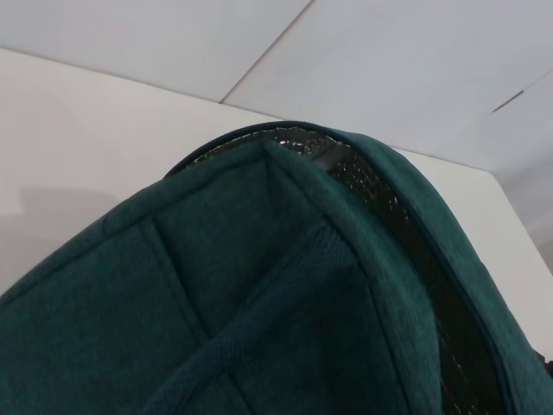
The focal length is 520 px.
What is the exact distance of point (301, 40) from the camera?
17.36 inches

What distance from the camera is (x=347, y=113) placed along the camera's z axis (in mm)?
573

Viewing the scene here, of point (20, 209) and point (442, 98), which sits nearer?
point (20, 209)

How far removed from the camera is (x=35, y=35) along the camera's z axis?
355 mm

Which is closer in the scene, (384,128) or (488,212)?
(384,128)

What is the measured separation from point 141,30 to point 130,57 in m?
0.027

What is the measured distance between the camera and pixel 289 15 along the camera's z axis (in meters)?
0.411

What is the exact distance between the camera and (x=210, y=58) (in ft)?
1.397

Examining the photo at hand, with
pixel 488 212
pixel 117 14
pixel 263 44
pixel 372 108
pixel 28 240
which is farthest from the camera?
pixel 488 212

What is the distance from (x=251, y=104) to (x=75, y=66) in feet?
0.546

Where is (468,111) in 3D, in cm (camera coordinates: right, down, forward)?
(24.7, -12.3, 66.3)

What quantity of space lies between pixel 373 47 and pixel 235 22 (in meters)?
0.146

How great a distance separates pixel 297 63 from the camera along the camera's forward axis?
18.38 inches

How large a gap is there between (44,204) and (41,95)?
86mm

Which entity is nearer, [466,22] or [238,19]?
[238,19]

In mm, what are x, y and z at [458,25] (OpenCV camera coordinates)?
(174, -171, 493)

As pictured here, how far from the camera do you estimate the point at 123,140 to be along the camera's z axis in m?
0.385

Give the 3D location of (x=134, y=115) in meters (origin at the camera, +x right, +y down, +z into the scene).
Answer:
(-0.105, -0.073, 0.406)

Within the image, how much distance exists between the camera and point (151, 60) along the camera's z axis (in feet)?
1.341

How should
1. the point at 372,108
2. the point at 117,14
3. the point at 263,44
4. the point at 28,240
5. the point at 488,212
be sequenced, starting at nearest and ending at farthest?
the point at 28,240
the point at 117,14
the point at 263,44
the point at 372,108
the point at 488,212

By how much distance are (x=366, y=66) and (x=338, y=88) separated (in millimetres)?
35

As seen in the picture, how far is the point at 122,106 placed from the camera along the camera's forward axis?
0.402m

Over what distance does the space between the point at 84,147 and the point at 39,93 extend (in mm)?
46
